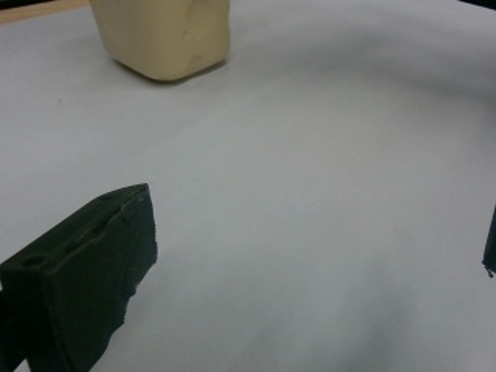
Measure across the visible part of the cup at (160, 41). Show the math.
Physical size ≈ 9.7 cm
Endpoints: (103, 41), (230, 41)
Size in the image = 230 - 103 = 127 px
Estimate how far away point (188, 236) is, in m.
0.17
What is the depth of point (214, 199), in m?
0.18
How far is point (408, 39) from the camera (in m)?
0.38
